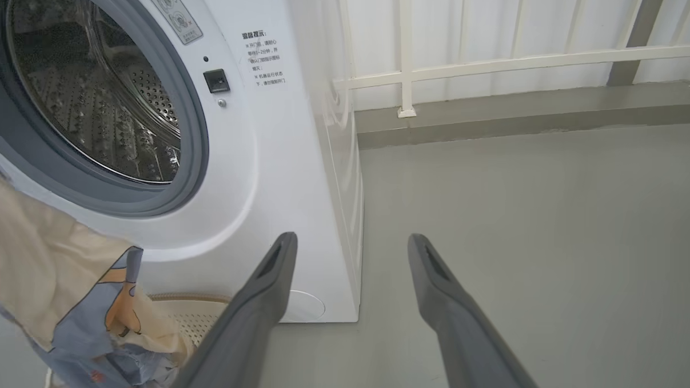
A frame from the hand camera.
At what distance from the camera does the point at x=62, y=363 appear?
23.1 cm.
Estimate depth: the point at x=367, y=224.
75.0 cm.
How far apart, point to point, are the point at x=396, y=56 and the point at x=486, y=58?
33.6 cm.
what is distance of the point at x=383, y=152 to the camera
107.3 cm.
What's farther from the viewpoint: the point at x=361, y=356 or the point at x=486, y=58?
The point at x=486, y=58.
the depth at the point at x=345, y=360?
47.6 cm.
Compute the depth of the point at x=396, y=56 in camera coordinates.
102.6 cm.
